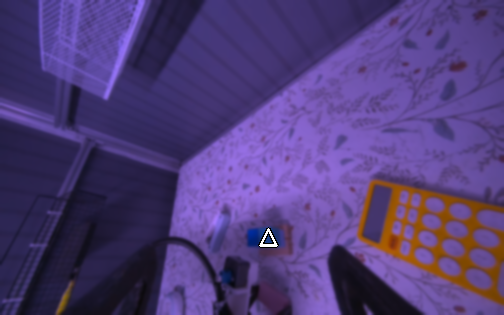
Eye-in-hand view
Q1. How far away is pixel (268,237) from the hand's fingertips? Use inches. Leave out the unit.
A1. 9.6

